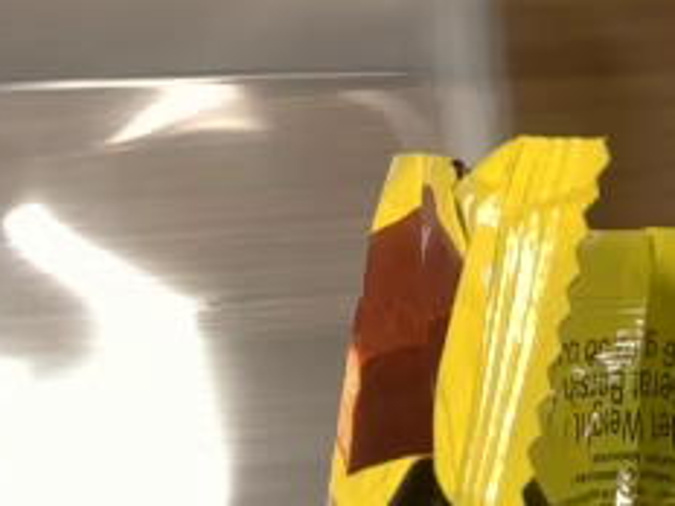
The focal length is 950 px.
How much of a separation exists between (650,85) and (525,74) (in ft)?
0.145

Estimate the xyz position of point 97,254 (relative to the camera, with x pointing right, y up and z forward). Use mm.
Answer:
(-81, 0, 343)

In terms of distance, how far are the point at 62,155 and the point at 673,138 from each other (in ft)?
0.709

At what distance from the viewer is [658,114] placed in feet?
1.032

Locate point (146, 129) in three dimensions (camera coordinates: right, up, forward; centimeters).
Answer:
(-6.6, 4.5, 34.8)

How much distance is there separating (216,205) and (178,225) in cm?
1.5

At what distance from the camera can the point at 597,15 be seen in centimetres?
32.5

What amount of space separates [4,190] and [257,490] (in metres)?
0.140

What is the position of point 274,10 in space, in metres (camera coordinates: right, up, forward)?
(-0.018, 0.075, 0.290)

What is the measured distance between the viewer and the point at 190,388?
0.328m

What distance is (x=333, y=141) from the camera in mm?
334

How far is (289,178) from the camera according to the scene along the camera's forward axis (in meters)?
0.334

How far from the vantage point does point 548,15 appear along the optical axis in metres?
0.329

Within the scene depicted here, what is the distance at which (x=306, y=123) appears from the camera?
1.105ft

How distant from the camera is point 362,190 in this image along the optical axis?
32.8 centimetres

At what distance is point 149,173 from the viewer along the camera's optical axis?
0.344m
